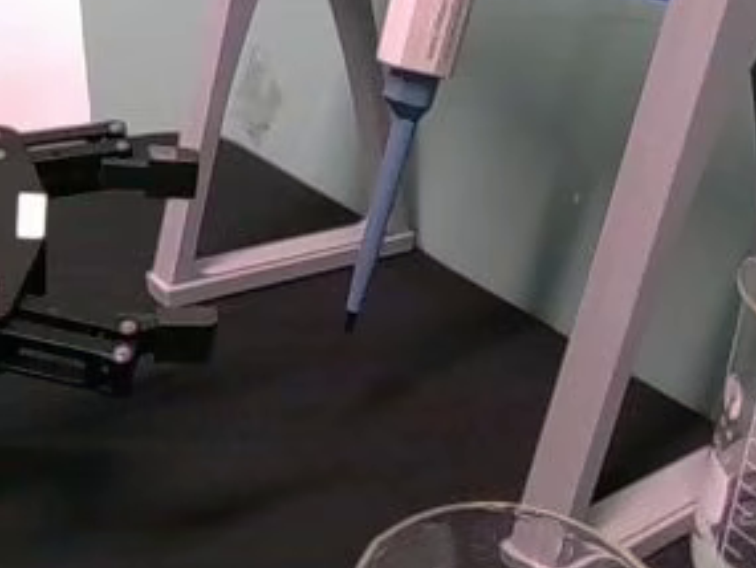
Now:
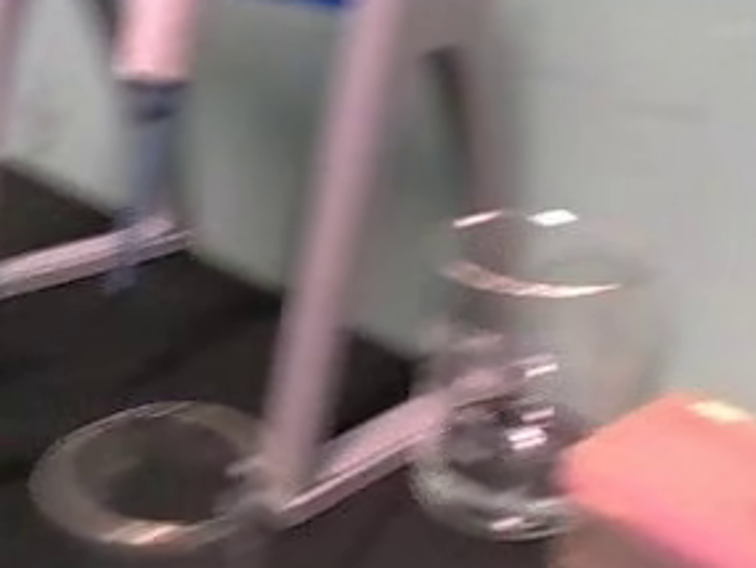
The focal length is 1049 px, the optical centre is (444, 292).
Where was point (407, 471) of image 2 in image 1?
[685, 549]
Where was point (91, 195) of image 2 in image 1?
[309, 183]
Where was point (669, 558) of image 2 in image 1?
out of view
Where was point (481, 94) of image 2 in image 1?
out of view
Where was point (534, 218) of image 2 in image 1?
out of view
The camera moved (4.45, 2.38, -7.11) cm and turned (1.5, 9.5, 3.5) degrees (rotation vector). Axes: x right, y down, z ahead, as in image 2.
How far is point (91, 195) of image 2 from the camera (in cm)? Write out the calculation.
Match in image 1: (309, 183)
Lens distortion: small
Corrected for the turn = (309, 183) rotated by (-1.5, -9.5, -3.5) degrees = (121, 221)
Parallax in x = 121 - 91 = 30 px
Pixels from centre = 121 - 444 = -323 px
Depth = (focal length × move right - pixels from centre × move ahead) / parallax = (1049 × 4.45 - (-323) × (-7.11)) / 30 = (4668.05 - 2296.53) / 30 = 2371.52 / 30 = 79.1 cm
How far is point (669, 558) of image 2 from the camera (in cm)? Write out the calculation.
Match in image 1: out of view, so can't triangulate
Estimated depth ≈ 38.3 cm
